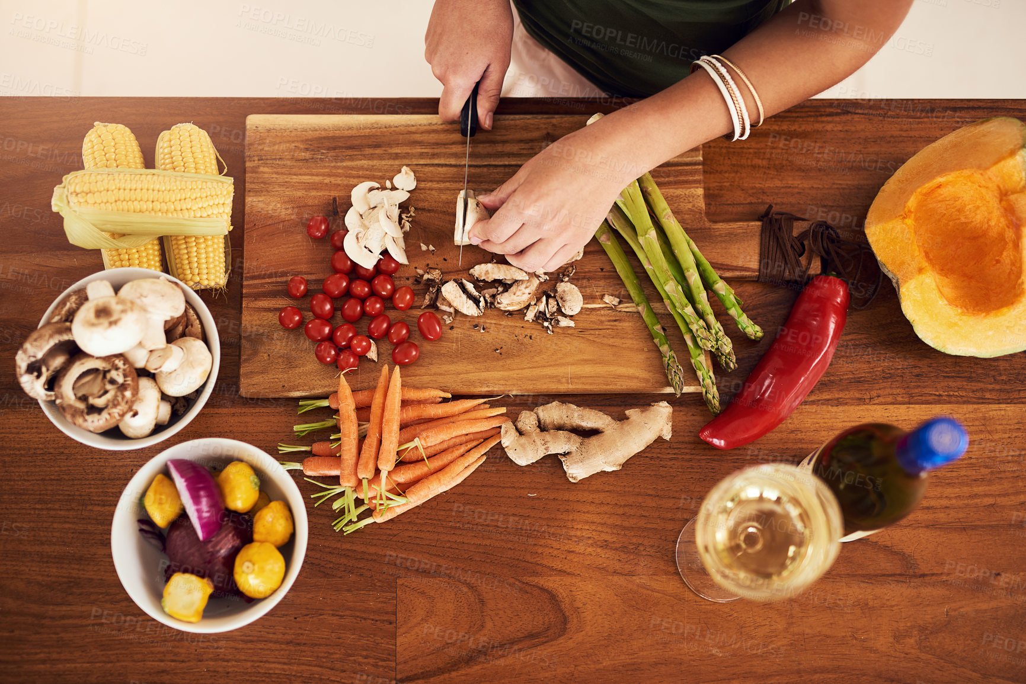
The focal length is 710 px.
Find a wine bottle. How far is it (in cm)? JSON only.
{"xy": [884, 469], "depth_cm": 52.3}
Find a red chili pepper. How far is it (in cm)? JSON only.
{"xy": [785, 366], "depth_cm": 64.0}
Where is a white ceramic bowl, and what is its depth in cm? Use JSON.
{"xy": [150, 560], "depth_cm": 53.1}
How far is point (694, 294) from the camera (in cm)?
65.1
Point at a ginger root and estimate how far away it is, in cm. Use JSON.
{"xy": [579, 448], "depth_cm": 62.9}
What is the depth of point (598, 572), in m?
0.623
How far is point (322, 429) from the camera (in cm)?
64.5
